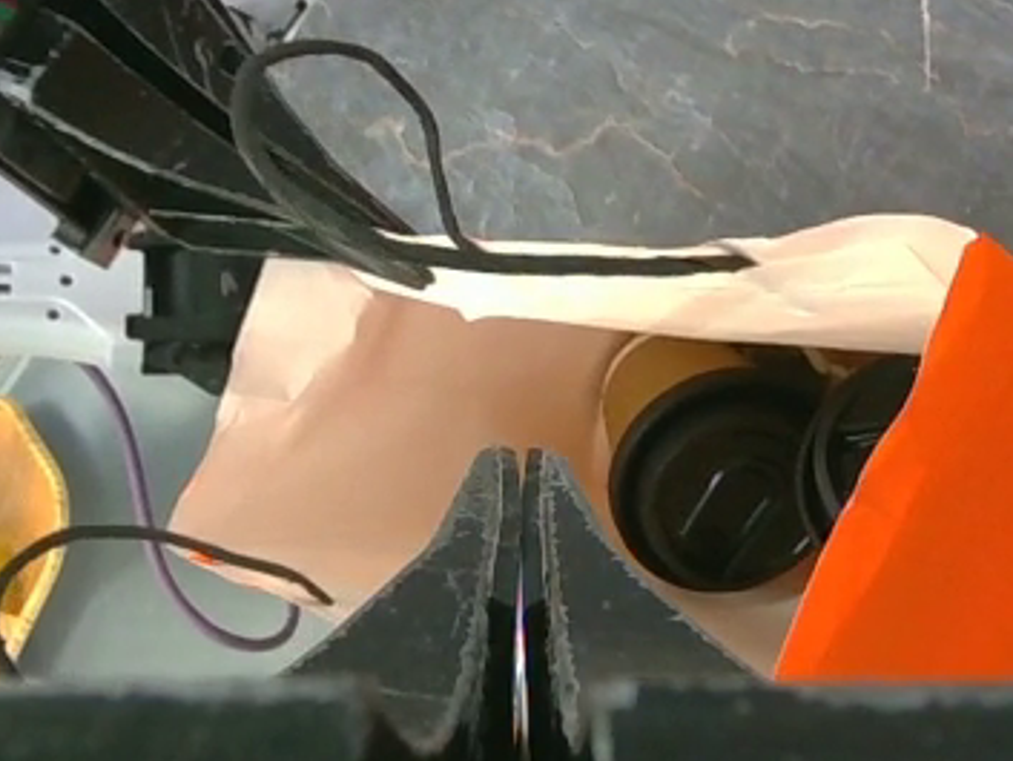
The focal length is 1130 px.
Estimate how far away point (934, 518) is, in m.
0.22
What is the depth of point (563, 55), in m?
0.63
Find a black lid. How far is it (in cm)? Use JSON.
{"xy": [701, 475], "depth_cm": 39.4}
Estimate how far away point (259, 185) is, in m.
0.29
